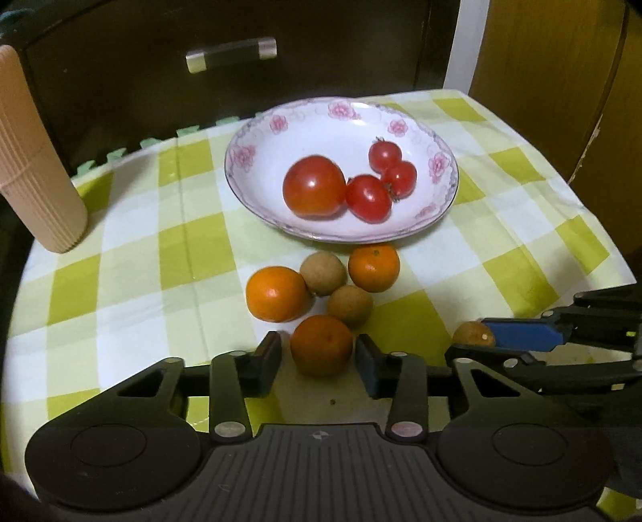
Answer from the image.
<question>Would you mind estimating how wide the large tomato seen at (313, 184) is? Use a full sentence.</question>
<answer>From the image, the width of the large tomato seen at (313, 184) is estimated at 4.0 centimeters.</answer>
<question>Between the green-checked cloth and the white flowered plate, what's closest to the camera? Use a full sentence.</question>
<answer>When the green-checked cloth and the white flowered plate are compared by distance to the camera, the closer is the green-checked cloth.</answer>
